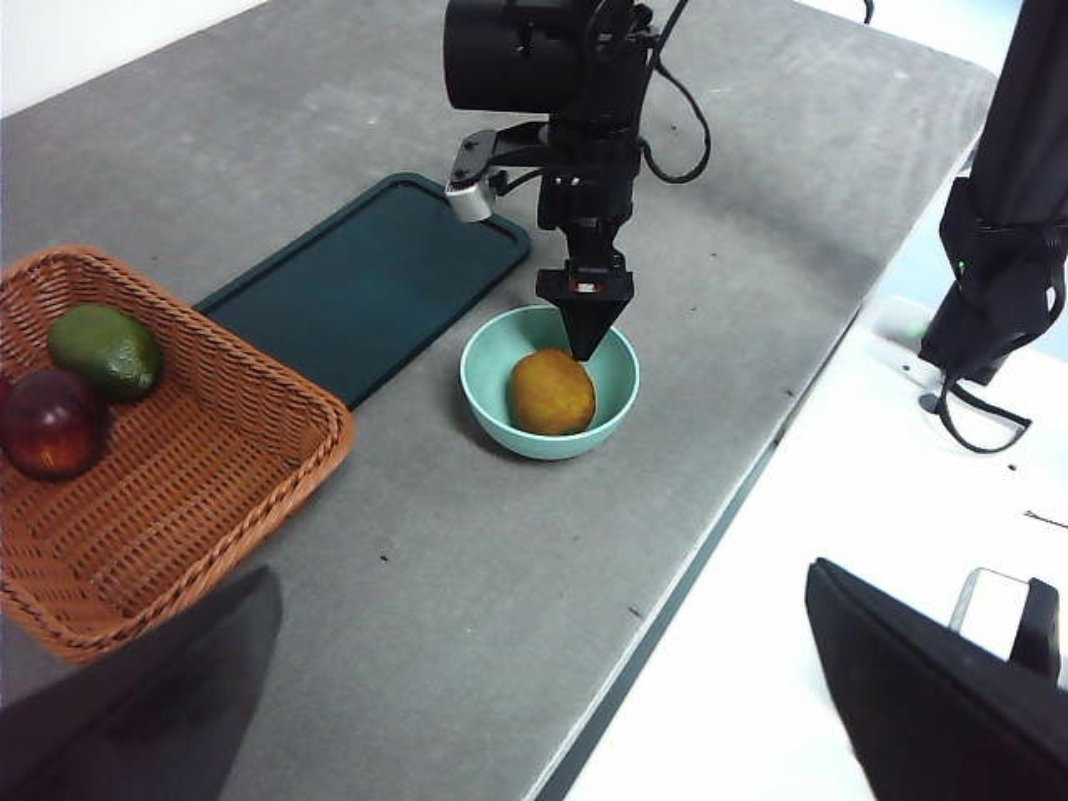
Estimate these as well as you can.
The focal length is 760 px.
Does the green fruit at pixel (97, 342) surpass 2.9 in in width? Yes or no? No.
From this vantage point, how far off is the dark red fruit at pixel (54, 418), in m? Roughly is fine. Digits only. 0.45
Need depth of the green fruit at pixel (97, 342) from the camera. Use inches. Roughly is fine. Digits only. 19
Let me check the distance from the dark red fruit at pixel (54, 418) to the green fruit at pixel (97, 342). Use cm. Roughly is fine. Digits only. 6
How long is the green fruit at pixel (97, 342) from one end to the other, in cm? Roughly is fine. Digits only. 7
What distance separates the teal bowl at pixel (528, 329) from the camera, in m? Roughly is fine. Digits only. 0.55
